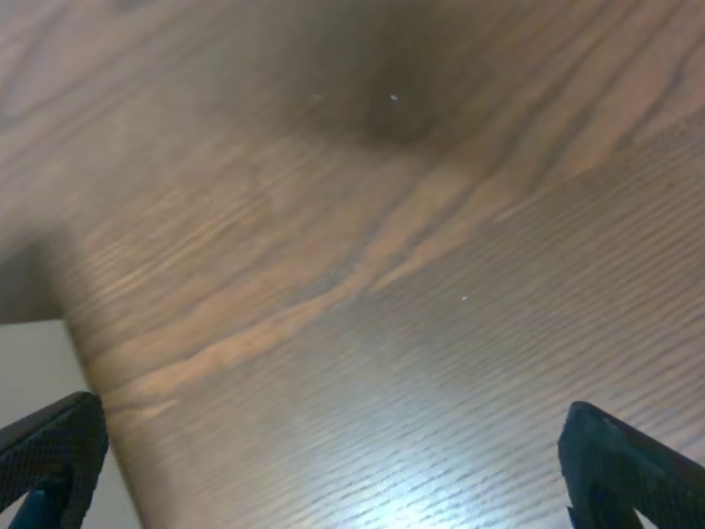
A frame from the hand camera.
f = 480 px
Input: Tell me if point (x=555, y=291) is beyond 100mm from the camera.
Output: yep
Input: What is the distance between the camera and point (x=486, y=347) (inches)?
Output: Looks like 10.1in.
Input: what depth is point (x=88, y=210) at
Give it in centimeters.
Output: Maybe 31.1cm.
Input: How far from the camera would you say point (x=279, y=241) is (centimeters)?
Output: Depth: 28.2cm.
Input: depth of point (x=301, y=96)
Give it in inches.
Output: Roughly 11.2in from the viewpoint.
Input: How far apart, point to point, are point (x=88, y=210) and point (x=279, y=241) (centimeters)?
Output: The distance is about 14.0cm.
